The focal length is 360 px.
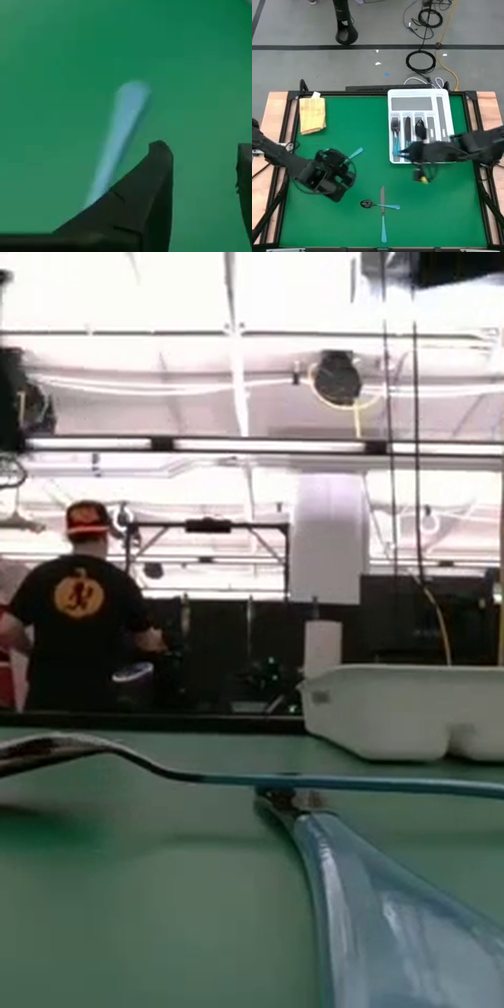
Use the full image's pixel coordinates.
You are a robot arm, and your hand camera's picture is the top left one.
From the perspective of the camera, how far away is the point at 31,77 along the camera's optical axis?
0.29m

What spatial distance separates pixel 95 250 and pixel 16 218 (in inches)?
9.10

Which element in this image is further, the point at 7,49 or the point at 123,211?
the point at 7,49

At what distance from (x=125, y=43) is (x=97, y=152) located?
0.10 m

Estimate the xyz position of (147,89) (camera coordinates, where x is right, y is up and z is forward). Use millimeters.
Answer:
(17, 29, 284)

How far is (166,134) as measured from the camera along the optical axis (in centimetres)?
27.0

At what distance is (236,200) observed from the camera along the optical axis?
250mm

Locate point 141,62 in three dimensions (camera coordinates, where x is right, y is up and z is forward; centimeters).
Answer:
(1.3, 5.3, 29.4)

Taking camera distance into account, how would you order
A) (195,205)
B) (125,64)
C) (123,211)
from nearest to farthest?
1. (123,211)
2. (195,205)
3. (125,64)

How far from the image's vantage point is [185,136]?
0.27 meters

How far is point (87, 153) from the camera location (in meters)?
0.27

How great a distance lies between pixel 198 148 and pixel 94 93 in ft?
0.30

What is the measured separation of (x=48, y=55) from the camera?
0.30m

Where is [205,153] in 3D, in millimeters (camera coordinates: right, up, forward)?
(60, -20, 263)

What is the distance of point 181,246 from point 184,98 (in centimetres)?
11.1

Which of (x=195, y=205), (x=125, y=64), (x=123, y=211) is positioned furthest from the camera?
(x=125, y=64)

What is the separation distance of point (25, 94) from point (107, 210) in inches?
9.23

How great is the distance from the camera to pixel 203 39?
30.1 centimetres

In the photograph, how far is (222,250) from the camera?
0.24 m

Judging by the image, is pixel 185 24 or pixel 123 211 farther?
pixel 185 24

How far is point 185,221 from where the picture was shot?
24.6cm

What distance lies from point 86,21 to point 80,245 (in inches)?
11.61
